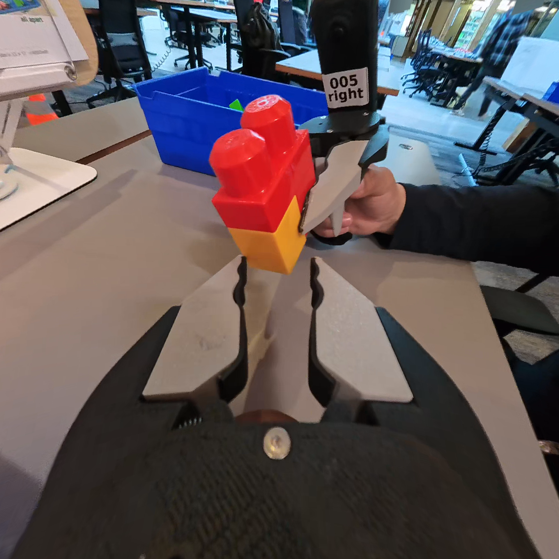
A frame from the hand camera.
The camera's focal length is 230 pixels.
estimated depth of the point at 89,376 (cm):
17.3
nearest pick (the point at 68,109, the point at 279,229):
point at 279,229
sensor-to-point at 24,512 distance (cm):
12.6
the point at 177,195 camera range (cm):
33.6
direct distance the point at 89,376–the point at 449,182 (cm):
314.8
